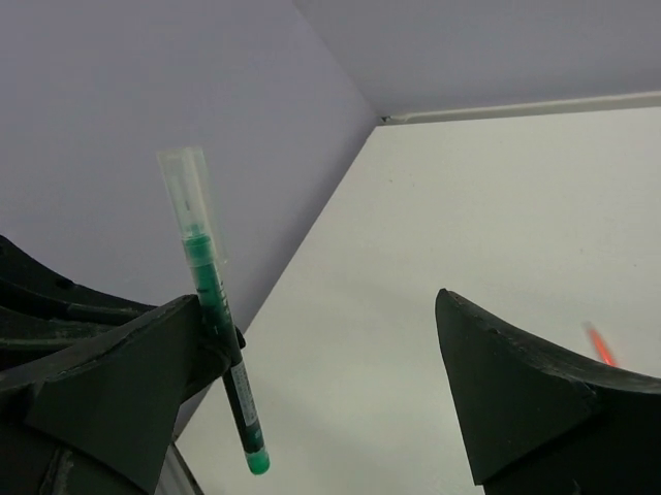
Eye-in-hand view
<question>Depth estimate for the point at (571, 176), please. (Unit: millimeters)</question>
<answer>It's roughly 488 millimeters from the lens.</answer>
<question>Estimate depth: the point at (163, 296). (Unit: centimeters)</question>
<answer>Close to 65.1 centimeters.</answer>
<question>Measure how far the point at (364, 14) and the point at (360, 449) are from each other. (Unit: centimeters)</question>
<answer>roughly 60.0 centimeters</answer>
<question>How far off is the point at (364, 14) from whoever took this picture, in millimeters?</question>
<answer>The depth is 609 millimeters.</answer>
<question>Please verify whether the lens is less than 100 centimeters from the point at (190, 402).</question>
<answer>Yes.</answer>
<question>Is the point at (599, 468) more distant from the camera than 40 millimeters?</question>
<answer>Yes.</answer>
